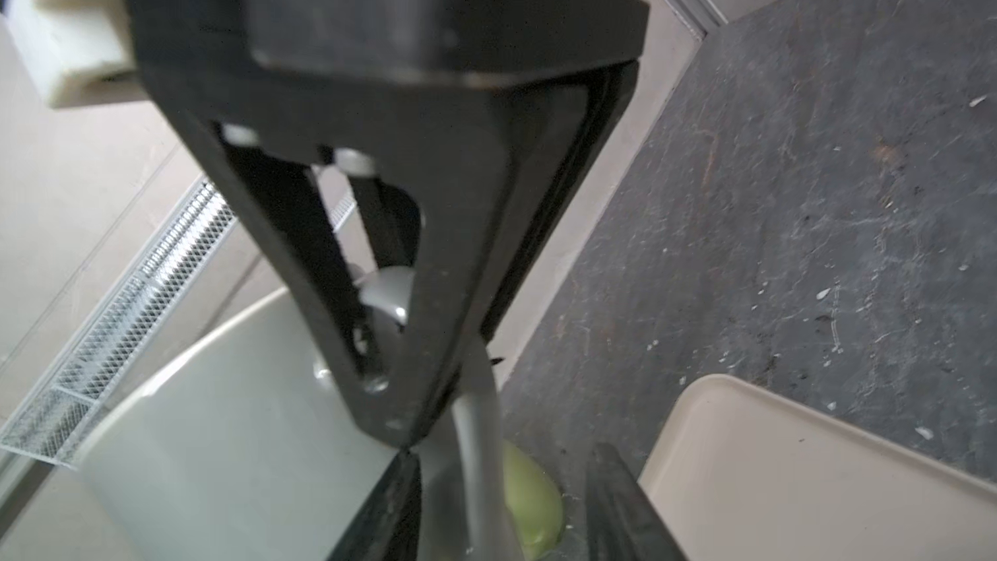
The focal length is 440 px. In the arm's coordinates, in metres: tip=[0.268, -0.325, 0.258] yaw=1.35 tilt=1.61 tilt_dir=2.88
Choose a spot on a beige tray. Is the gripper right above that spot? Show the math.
Beige tray: pixel (839, 537)
Going straight down, the gripper lands at: (499, 480)
Offset right in the image ≈ 0.005 m
Offset up in the image ≈ 0.087 m (as if seen from straight overhead; perspective puts the point's pixel below the landing spot)
Image right, in the arm's axes = (cos(yaw), sin(yaw)) = (cos(1.35), sin(1.35)) = (0.219, 0.976)
Image up, in the arm's axes = (-sin(yaw), cos(yaw)) = (-0.976, 0.219)
Move = offset right × image right + offset up × image up = 0.005 × (0.219, 0.976) + 0.087 × (-0.976, 0.219) = (-0.084, 0.024) m
Goal = tip + move = (0.268, -0.325) + (-0.084, 0.024) = (0.184, -0.301) m
Length of the move = √((-0.084)² + 0.024²) = 0.087 m
Lined up (within 0.02 m)? 0.087 ≥ 0.02, so no
